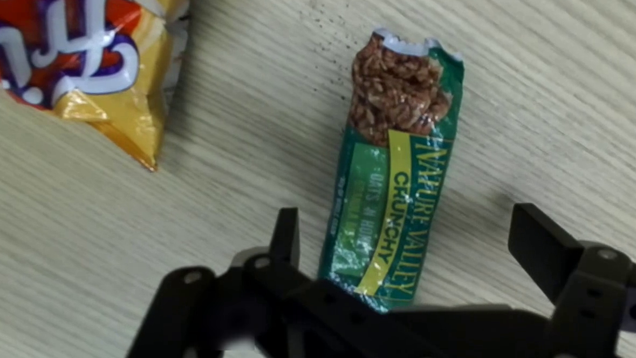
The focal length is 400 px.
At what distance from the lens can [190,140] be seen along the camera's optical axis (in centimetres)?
17.0

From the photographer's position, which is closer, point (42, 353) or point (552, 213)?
point (552, 213)

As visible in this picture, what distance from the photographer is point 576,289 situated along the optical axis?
0.094 m

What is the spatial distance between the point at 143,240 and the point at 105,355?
0.067m

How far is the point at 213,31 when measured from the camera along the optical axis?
15.9cm

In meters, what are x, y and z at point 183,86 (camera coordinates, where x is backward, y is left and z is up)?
(-0.165, 0.055, 0.038)

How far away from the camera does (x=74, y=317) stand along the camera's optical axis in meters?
0.196

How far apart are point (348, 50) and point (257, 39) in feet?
0.120

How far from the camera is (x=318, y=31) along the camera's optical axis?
155 mm

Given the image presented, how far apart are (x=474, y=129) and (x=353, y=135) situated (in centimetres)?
5.3

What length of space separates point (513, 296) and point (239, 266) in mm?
129

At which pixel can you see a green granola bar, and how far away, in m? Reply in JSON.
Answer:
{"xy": [392, 175], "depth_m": 0.146}

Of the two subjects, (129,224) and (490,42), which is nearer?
(490,42)

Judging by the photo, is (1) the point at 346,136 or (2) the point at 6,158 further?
(2) the point at 6,158

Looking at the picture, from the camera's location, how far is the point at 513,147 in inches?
6.31

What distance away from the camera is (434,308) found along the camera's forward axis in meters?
0.100

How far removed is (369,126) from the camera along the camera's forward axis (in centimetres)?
14.4

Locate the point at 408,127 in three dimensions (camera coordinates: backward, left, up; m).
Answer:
(-0.142, -0.033, 0.019)
